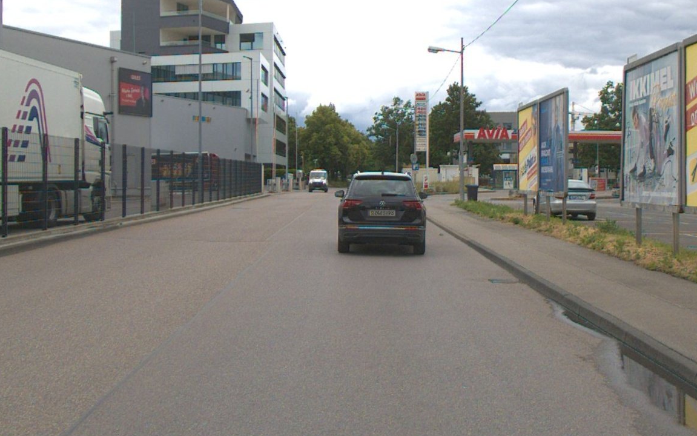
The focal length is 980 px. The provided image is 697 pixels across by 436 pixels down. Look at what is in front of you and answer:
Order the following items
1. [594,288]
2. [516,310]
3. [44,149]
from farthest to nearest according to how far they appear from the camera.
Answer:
[44,149], [594,288], [516,310]

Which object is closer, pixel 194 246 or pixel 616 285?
pixel 616 285

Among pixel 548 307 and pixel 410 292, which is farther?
pixel 410 292

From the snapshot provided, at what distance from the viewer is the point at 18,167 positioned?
75.9ft

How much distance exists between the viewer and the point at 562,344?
9.19 m

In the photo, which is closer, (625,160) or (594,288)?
(594,288)

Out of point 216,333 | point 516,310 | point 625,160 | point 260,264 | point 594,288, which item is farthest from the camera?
point 625,160

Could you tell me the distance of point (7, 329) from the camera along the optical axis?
9.87m

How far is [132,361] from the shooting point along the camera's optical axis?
813 cm

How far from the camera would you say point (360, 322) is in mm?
10431

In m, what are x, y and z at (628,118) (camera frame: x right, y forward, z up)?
(5.78, 19.96, 1.96)

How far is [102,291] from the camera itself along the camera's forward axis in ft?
42.5

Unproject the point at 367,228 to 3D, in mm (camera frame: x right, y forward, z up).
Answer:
(370, 18897, -198)

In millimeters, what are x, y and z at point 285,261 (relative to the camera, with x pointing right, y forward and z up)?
(-1132, 17760, -743)

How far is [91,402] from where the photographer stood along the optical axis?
682 cm

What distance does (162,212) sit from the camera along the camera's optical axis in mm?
34626

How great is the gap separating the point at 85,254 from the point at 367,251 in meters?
5.63

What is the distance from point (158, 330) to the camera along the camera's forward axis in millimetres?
9778

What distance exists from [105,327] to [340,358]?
2754mm

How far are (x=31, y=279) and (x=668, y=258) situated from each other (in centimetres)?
989

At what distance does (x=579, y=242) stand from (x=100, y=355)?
14645mm

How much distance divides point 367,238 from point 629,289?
7129mm

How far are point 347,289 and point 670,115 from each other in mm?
7319
